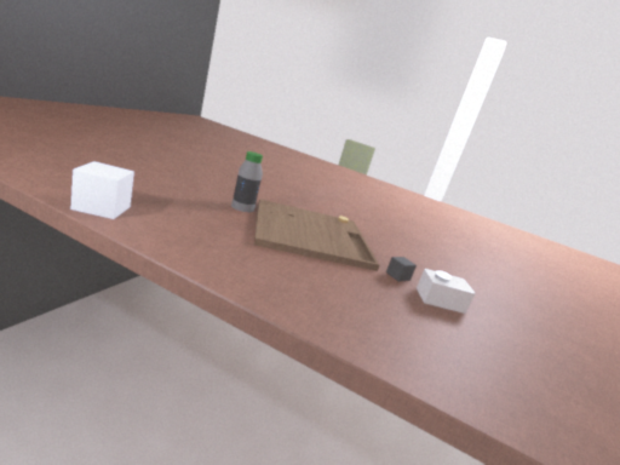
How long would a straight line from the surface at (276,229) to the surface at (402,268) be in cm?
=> About 21.3 cm.
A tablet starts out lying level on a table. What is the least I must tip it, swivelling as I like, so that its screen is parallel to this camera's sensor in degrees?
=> About 70°.
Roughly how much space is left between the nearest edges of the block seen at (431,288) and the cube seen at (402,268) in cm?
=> About 1.9 cm.
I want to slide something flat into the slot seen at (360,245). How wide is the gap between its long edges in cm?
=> About 2.6 cm.
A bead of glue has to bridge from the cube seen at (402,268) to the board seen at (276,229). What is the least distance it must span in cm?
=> About 1.4 cm.
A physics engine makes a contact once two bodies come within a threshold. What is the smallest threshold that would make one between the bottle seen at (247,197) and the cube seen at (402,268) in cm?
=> About 27.2 cm.
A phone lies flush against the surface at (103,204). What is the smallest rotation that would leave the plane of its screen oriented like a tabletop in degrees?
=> About 90°.
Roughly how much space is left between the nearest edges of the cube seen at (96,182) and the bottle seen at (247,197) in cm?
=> About 18.2 cm.
